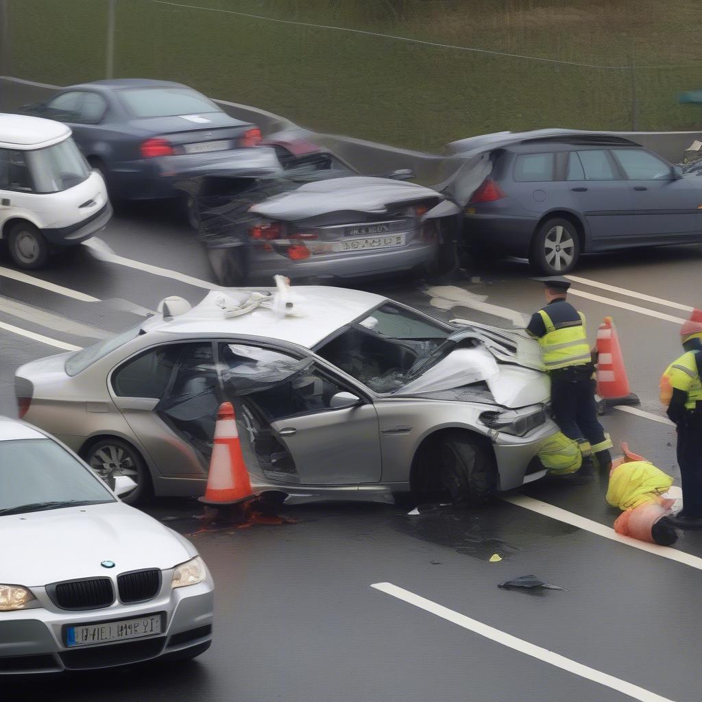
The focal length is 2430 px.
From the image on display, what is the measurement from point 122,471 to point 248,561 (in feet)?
8.24

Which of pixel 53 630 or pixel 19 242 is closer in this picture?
pixel 53 630

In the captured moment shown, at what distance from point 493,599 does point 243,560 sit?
7.20ft

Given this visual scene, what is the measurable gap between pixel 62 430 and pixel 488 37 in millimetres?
47847

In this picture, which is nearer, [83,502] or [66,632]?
[66,632]

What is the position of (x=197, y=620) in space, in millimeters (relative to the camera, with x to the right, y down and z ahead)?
(-758, 1326, 11961)

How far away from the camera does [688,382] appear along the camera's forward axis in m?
16.4

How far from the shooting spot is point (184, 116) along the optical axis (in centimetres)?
3197

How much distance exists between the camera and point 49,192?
28.8 m

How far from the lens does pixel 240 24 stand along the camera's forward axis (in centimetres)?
5766

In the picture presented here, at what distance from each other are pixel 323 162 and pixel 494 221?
3.14 metres

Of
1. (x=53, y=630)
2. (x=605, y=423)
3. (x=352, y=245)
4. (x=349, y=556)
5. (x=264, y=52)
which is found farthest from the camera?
(x=264, y=52)

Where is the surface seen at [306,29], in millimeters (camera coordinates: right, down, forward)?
(-1052, -7544, 56906)

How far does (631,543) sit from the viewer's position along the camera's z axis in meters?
16.2

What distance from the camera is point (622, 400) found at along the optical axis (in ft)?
71.4

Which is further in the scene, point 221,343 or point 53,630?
point 221,343

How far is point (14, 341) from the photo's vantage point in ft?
84.4

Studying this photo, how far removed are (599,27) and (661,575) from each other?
51421 millimetres

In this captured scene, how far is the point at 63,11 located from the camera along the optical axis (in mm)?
56906

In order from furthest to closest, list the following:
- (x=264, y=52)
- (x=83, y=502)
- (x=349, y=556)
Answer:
(x=264, y=52), (x=349, y=556), (x=83, y=502)

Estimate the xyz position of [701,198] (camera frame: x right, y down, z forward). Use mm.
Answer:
(4344, -1890, 30078)

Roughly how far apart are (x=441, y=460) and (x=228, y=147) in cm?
1493

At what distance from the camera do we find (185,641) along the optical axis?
12.0 meters
